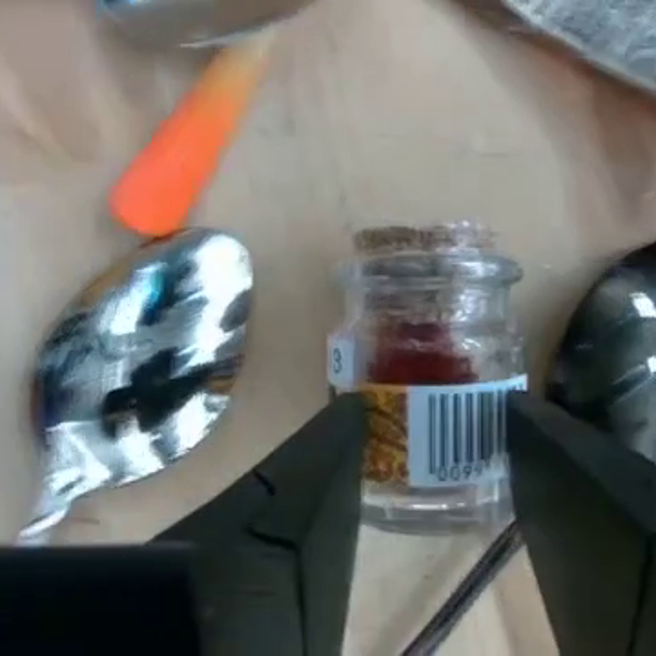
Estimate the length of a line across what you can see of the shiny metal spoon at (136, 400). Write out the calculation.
Real size ≈ 4.2 cm
Endpoints: (67, 306), (180, 458)
Size in pixels = √((180 − 67)² + (458 − 306)²) = 189 px
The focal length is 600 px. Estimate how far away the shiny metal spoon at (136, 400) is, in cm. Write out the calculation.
Distance = focal length × real size ÷ size in pixels = 600 × 4.2 ÷ 189 = 13.3 cm
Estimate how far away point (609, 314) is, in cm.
13.3
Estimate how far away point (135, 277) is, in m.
0.131
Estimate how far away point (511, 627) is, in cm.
15.0
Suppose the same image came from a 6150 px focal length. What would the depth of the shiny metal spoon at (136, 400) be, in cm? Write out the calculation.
Distance = focal length × real size ÷ size in pixels = 6150 × 4.2 ÷ 189 = 136.7 cm
